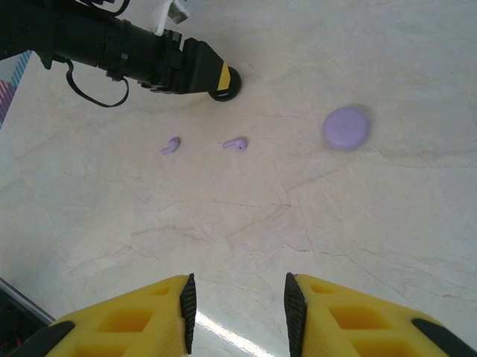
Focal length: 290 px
### Would you mind estimating how wide the closed lilac round case is, in millimeters? Answer in a sentence.
To grasp the closed lilac round case, the gripper must open about 49 mm.

### Estimate the distance from the camera to the closed lilac round case. (Unit: millimeters) Answer in a sentence.
The closed lilac round case appears at a camera distance of 322 mm.

